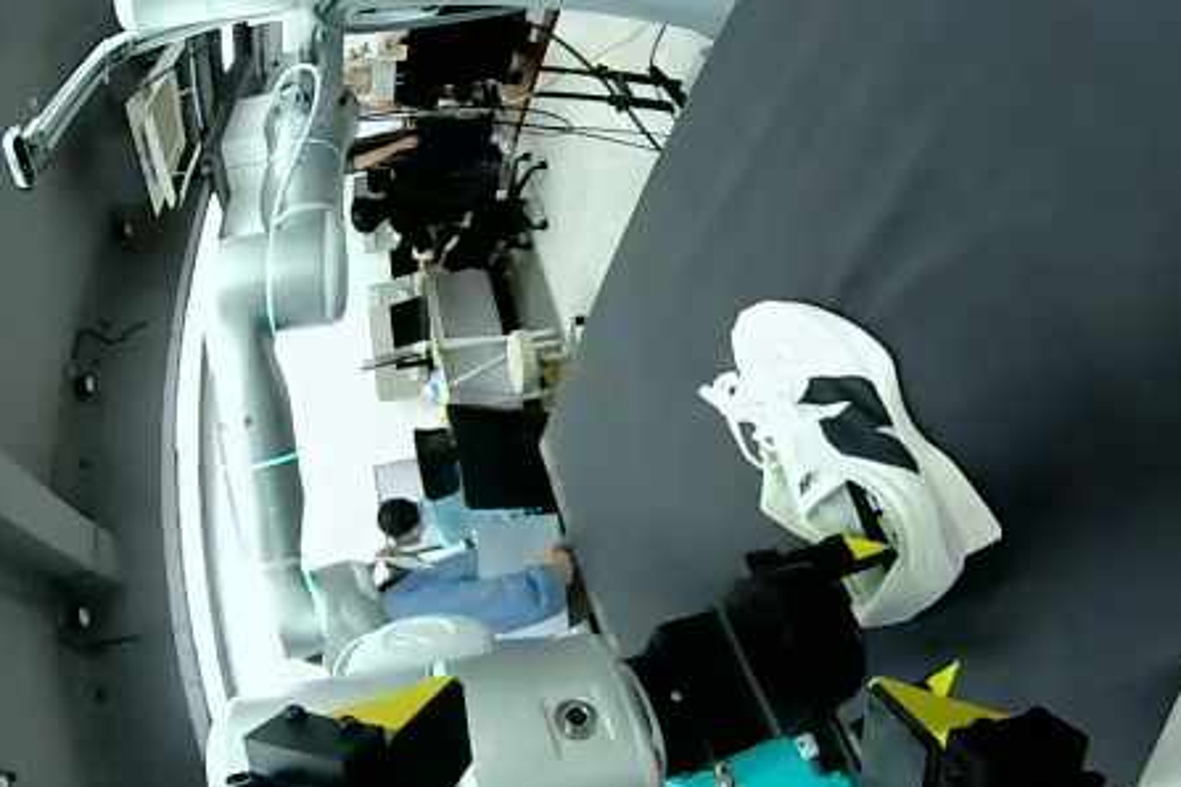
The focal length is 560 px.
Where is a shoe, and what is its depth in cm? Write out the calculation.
Location: (809, 400)
Opposite edges: (763, 507), (904, 414)
Span in the image = sqrt((904 - 763)^2 + (507 - 414)^2) = 169 px
Actual span ≈ 12.5 cm
Distance from the camera = focal length * actual span / span in the image = 560 * 12.5 / 169 = 41.4 cm
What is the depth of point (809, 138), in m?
0.400
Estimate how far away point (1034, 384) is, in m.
0.294
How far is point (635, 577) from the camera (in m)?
0.936
